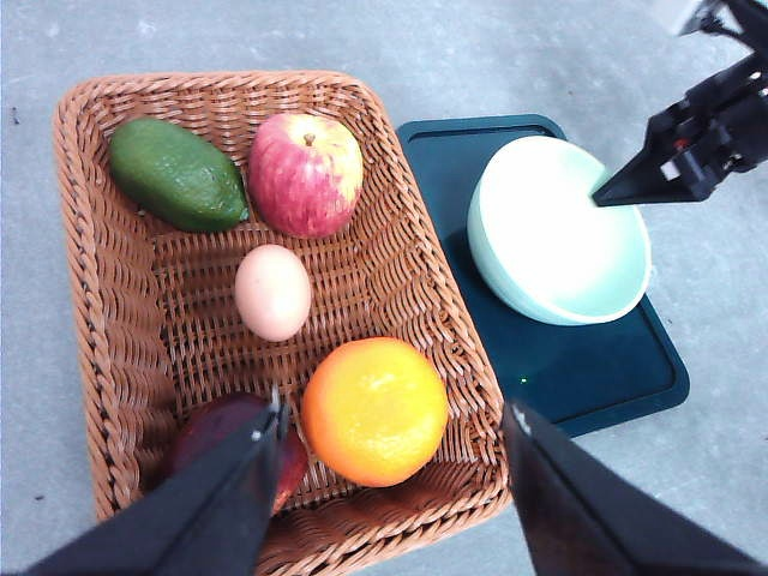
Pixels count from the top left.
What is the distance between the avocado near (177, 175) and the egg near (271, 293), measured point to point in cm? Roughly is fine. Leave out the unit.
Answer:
9
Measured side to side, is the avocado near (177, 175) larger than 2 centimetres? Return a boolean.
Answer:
true
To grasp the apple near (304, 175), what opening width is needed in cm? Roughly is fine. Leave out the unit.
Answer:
7
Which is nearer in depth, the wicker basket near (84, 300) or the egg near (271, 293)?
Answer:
wicker basket
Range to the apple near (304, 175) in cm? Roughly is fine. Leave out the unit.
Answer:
31
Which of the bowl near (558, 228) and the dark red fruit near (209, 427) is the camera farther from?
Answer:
bowl
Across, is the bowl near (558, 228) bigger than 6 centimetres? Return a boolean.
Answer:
true
